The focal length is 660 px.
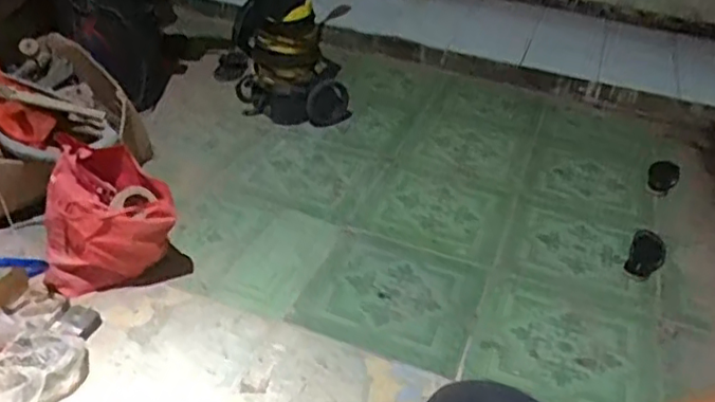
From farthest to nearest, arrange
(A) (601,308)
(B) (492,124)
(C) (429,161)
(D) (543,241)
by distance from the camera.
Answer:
(B) (492,124) > (C) (429,161) > (D) (543,241) > (A) (601,308)

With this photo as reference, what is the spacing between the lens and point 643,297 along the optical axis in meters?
1.584

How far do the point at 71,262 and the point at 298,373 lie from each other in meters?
0.538

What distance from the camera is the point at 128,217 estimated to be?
4.373ft

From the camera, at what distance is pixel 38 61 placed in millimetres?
1874

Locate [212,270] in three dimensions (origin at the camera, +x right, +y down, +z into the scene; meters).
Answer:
(-0.329, 0.157, 1.503)

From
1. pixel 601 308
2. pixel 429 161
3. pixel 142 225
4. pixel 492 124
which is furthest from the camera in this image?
pixel 492 124

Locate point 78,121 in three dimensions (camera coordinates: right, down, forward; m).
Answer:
(-0.678, -0.194, 1.614)

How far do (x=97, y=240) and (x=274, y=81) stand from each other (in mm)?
894

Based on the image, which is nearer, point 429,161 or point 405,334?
point 405,334

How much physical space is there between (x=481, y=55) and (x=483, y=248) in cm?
109.8

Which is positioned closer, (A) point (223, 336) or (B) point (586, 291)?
(A) point (223, 336)

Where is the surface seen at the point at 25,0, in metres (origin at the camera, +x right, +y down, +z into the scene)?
(-0.934, -0.565, 1.870)

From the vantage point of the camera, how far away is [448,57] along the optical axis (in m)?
2.414

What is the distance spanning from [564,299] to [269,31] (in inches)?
46.16

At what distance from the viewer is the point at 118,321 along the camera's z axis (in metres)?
1.373

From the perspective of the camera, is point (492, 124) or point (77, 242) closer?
point (77, 242)

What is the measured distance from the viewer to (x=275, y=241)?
63.95 inches

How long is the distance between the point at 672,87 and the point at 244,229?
1735 millimetres

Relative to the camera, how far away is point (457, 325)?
1453mm

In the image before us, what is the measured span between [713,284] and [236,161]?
1.313 m

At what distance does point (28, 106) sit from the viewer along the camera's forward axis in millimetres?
1577

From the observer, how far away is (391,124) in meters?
2.140
